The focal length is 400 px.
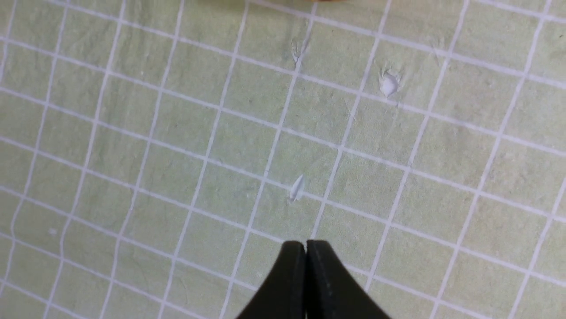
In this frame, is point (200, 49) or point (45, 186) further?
point (45, 186)

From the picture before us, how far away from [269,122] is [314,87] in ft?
0.139

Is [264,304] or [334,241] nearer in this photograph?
[264,304]

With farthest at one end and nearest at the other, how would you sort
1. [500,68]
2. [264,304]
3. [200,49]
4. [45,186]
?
[45,186] > [200,49] > [500,68] > [264,304]

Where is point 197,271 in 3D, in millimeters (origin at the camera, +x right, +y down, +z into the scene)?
(-75, 83, 319)

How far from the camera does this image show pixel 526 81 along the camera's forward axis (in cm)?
26.8

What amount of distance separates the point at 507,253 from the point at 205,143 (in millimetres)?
232

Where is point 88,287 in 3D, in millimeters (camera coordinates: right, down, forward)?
(-171, 101, 338)

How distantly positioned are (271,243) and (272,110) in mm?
101

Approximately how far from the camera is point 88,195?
1.089ft

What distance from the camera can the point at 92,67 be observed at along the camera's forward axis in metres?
0.324

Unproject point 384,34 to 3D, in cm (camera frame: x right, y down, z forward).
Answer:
(6.5, -9.3, 28.2)

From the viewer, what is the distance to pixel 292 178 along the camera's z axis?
0.302 metres

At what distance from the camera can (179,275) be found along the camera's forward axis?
32.2 centimetres

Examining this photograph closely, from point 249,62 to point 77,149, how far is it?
16.1 cm

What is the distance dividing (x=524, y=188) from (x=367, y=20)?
158 millimetres

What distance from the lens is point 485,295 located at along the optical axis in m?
0.282

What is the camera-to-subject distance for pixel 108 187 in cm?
32.8

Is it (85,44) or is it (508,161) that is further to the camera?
(85,44)

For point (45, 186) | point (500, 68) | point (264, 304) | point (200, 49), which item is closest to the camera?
point (264, 304)

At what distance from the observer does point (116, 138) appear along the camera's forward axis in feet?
1.062

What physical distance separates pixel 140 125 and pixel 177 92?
0.132 ft

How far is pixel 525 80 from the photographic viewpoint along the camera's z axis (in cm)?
26.8
